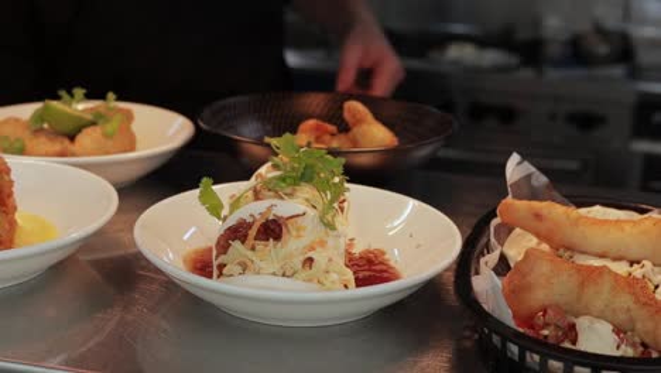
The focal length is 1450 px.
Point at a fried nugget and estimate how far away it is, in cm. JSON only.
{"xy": [103, 141], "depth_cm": 120.6}
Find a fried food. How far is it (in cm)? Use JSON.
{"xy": [352, 137], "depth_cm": 123.3}
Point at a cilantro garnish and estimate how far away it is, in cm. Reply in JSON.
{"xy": [308, 173], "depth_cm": 101.3}
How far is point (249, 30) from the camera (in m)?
1.719
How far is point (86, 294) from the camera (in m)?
1.022
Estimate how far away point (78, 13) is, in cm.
163.7
